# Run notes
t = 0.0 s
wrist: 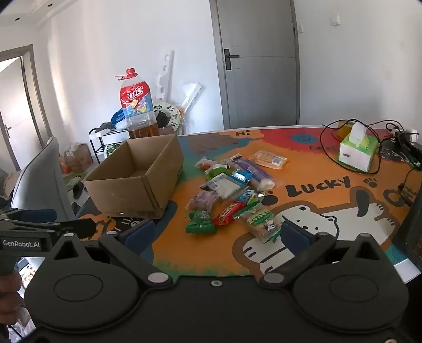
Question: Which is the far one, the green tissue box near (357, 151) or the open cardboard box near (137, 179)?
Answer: The green tissue box

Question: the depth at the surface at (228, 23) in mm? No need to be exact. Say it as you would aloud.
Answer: One thousand five hundred eighty-six millimetres

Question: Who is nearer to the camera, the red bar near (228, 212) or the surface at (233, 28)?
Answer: The red bar near (228, 212)

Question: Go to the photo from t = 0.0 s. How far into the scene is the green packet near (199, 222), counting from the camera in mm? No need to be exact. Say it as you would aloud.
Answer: Three hundred twenty-one millimetres

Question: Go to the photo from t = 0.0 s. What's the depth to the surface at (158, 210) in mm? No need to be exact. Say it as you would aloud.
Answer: Three hundred sixty-one millimetres

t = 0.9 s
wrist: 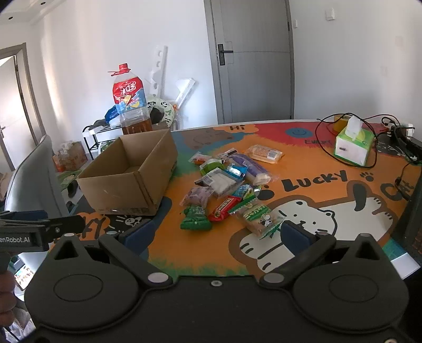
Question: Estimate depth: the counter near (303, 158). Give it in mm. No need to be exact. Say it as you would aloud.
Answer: Four hundred eighty-six millimetres

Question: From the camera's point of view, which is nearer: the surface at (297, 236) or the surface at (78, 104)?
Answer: The surface at (297, 236)

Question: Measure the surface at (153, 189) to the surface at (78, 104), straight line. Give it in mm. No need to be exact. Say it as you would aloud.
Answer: Two thousand five hundred seven millimetres

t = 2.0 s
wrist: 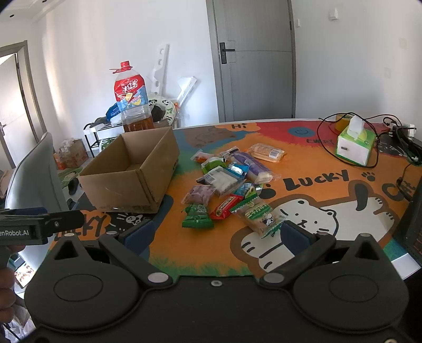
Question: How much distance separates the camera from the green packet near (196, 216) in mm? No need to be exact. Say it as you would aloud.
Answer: Three hundred thirteen millimetres

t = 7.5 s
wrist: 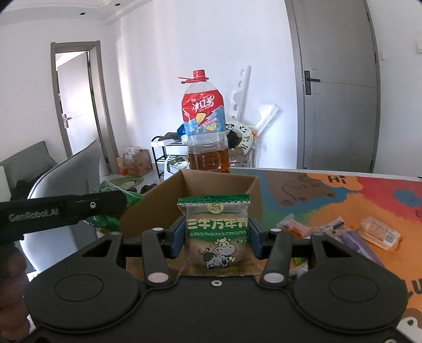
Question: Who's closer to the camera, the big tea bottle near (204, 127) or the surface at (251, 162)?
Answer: The big tea bottle near (204, 127)

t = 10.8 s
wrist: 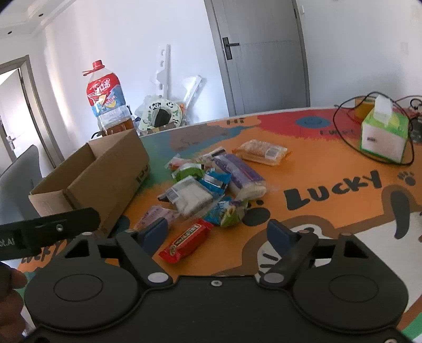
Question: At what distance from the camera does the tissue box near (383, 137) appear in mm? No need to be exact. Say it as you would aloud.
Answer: Two hundred fifty-seven millimetres

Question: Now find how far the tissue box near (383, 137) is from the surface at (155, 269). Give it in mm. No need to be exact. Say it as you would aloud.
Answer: Three hundred ninety millimetres

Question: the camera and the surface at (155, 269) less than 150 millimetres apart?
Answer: Yes

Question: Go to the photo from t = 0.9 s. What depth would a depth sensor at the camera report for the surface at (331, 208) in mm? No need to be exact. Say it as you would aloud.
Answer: Three hundred twenty-nine millimetres

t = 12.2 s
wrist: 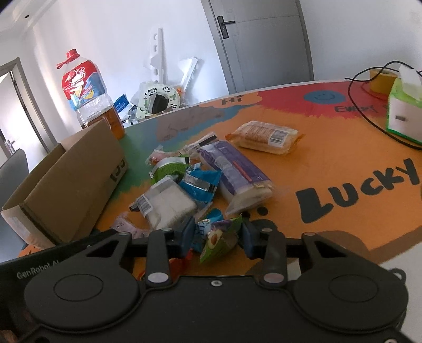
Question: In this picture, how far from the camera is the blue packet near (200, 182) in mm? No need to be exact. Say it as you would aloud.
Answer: Two hundred nine millimetres

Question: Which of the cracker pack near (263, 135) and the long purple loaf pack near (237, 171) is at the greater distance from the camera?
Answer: The cracker pack

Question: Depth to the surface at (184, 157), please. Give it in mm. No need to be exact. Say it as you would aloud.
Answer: Two hundred sixty-eight millimetres

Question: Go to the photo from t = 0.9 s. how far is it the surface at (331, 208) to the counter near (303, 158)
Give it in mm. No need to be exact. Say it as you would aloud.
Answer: One hundred ninety millimetres

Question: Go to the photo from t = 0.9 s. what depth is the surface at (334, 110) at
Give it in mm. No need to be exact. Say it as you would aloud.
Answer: One thousand two hundred thirty-two millimetres

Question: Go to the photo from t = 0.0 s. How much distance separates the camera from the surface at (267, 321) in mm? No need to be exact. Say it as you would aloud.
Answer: Thirty-eight millimetres

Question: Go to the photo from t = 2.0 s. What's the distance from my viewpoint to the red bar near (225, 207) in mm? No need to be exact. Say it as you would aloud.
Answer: Three hundred thirty-nine millimetres

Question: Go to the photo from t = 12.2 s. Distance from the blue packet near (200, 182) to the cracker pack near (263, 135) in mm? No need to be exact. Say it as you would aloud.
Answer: One hundred four millimetres

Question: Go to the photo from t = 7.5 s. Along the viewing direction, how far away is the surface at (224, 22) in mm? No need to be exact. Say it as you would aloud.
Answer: One thousand five hundred eighty-one millimetres

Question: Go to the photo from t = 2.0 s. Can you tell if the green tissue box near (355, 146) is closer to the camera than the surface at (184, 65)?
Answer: Yes

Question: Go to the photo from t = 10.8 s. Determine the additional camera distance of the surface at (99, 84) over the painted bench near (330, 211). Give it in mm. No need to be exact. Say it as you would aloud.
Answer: Two hundred twenty-three millimetres

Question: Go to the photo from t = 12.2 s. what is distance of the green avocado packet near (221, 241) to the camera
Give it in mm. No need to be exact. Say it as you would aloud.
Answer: One hundred twenty-three millimetres

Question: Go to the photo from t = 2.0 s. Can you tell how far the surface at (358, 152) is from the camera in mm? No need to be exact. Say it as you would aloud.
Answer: Four hundred thirteen millimetres

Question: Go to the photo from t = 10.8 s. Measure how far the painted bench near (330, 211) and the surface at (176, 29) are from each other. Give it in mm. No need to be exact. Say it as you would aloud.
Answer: Two thousand thirty-nine millimetres

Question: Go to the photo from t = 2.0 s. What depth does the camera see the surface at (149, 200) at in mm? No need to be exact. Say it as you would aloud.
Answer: Three hundred forty-one millimetres

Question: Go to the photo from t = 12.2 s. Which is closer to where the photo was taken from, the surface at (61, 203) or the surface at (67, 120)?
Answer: The surface at (61, 203)

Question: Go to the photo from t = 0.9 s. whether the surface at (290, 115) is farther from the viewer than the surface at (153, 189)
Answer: Yes

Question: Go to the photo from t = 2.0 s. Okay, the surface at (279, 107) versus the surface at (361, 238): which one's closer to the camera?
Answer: The surface at (361, 238)

